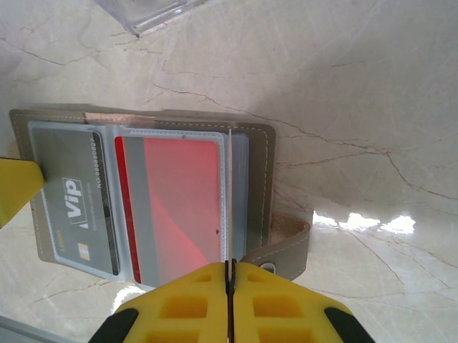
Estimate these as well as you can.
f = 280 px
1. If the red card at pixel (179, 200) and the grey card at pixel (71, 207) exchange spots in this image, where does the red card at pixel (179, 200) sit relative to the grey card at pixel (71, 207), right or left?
left
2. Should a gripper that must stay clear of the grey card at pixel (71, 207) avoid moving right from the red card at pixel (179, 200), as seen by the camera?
no
